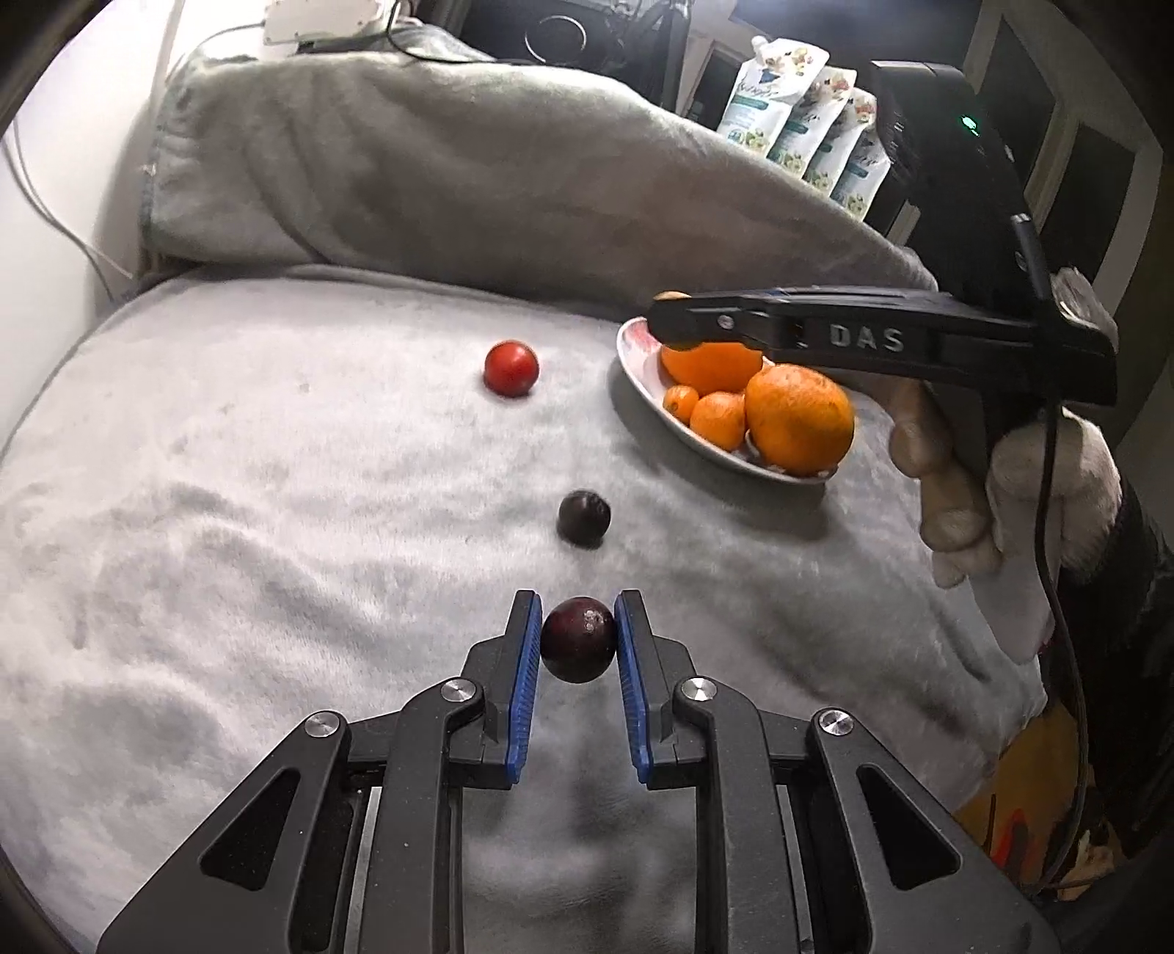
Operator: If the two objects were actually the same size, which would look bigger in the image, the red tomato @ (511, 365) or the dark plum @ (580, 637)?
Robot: The dark plum
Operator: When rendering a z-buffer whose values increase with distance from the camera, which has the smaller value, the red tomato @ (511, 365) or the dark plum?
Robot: The dark plum
